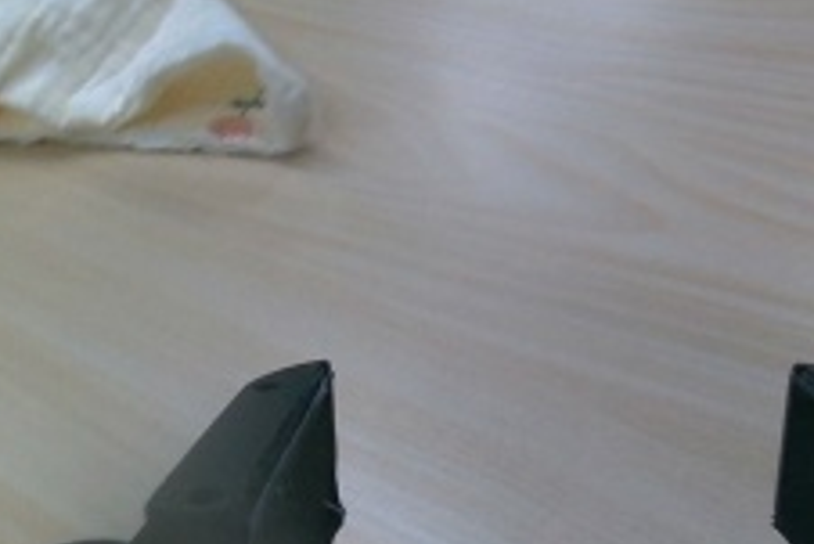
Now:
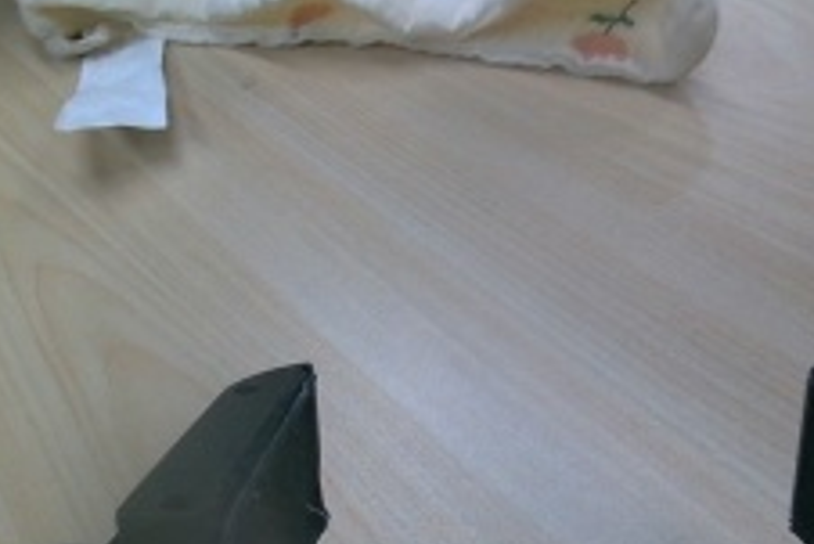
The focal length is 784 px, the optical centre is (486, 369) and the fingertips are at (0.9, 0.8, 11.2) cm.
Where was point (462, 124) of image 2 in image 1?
[117, 208]
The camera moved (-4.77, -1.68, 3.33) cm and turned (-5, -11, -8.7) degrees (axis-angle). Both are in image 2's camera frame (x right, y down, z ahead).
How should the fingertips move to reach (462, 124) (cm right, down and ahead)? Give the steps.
Same point in image 1: (117, 208)
Lens distortion: small
Without the rotation = (117, 208) rotated by (5, 11, 8.7) degrees = (312, 107)
Disparity in x = 312 − 462 = -150 px
Pixels from centre = 312 − 486 = -174 px
Depth = (focal length × move right − pixels from centre × move ahead) ÷ disparity = (784 × (-4.77) − (-174) × 3.33) ÷ (-150) = (-3739.68 − (-579.42)) ÷ (-150) = -3160.26 ÷ (-150) = 21.1 cm
Right of the camera = (x − centre x) × depth ÷ focal length = (462 − 486) × 21.1 ÷ 784 = -0.6 cm
Down from the camera = (y − centre y) × depth ÷ focal length = (124 − 369) × 21.1 ÷ 784 = -6.6 cm
From the fingertips = (right, down, depth) − fingertips = (-0.6, -6.6, 21.1) − (0.9, 0.8, 11.2) = (-1.5, -7.4, 9.9) cm
Between the fingers? no
